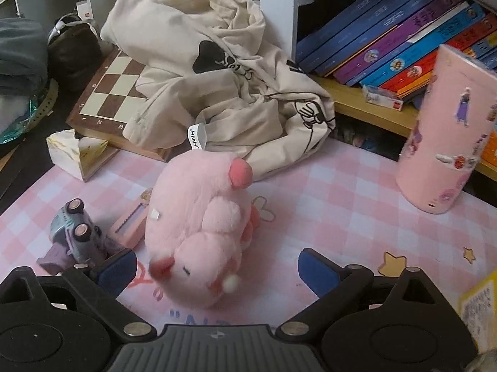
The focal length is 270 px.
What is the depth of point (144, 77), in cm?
24.9
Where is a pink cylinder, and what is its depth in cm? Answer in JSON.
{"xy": [445, 174], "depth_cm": 18.6}
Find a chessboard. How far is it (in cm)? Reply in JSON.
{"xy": [110, 100], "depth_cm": 28.6}
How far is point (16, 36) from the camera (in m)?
0.254
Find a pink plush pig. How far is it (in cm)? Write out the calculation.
Location: (201, 218)
Endpoints: (191, 306), (211, 152)
Apparent size = sqrt((211 - 191)^2 + (306 - 152)^2) = 155 px
Physical size ≈ 10.1 cm
Distance from the camera = focal length * physical size / apparent size = 270 * 10.1 / 155 = 17.6 cm
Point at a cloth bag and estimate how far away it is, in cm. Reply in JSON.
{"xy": [211, 71], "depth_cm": 23.6}
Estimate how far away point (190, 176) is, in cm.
17.0
